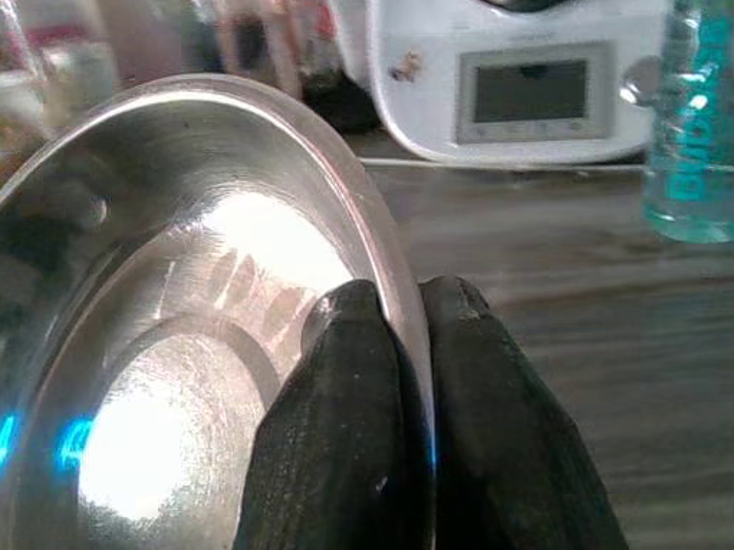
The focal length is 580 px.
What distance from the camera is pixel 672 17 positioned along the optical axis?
30.6 cm

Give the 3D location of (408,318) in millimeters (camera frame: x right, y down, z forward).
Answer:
(5, 6, 78)

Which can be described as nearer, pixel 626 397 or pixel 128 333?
pixel 128 333

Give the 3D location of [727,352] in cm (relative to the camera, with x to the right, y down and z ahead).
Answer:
(16.2, 3.5, 26.2)

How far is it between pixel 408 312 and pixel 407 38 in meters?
0.48

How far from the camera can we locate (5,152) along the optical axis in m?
0.63

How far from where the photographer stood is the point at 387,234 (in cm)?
8.8

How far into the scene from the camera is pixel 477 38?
0.49m

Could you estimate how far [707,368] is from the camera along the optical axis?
25.4 centimetres

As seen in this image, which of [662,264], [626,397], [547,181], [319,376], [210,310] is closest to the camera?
[319,376]

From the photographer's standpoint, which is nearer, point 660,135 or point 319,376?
point 319,376

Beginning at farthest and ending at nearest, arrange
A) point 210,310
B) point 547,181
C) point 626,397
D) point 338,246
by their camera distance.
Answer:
point 547,181 → point 626,397 → point 210,310 → point 338,246

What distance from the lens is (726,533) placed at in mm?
185

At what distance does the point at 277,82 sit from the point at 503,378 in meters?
0.60

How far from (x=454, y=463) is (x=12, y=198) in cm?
14.3

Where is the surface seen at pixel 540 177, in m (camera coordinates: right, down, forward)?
(0.139, -0.078, 0.468)

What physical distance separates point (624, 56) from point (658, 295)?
0.23m

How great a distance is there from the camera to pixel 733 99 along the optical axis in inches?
11.72

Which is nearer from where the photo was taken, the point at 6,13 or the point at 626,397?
the point at 626,397

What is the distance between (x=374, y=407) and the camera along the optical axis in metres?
0.06

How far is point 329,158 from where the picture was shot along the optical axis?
0.324 feet

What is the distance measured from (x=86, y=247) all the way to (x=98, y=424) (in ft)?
0.17

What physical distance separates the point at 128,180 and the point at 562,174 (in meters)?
0.39
